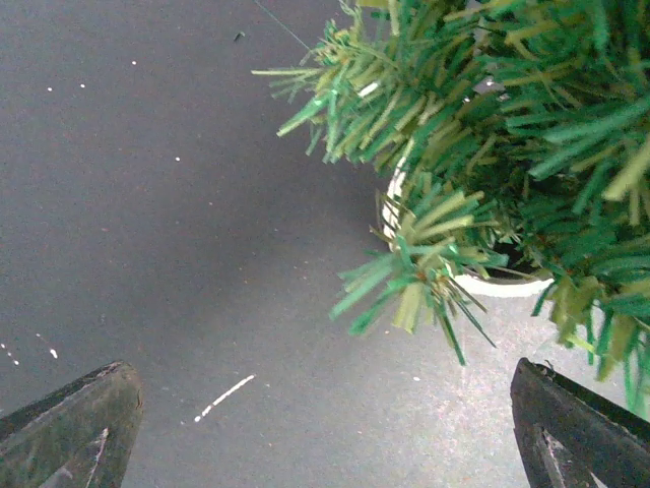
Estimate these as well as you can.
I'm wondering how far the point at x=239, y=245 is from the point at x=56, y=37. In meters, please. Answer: 0.186 m
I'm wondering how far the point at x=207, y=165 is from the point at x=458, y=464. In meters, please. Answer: 0.238 m
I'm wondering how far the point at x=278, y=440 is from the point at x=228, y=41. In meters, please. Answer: 0.258 m
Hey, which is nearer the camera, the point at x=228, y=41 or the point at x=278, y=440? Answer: the point at x=278, y=440
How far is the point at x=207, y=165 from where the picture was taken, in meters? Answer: 0.254 m
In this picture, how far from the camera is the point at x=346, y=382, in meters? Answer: 0.237 m
